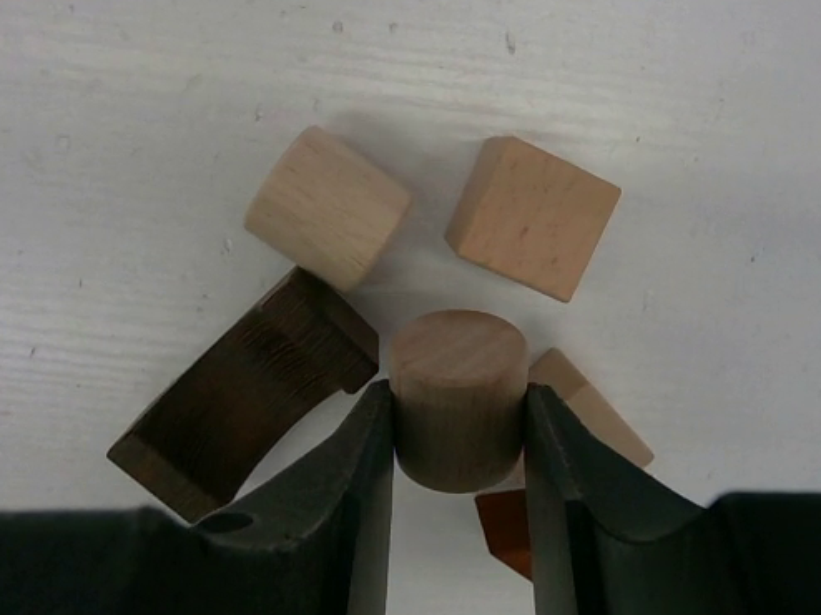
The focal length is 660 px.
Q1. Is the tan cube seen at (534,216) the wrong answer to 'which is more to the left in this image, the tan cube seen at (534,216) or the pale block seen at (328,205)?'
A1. yes

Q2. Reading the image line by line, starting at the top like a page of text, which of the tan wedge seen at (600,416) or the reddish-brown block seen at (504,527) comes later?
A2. the reddish-brown block

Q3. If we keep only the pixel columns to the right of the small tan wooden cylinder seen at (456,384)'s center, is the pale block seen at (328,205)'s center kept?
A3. no

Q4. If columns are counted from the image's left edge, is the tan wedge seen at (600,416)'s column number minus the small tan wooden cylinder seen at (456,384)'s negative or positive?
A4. positive

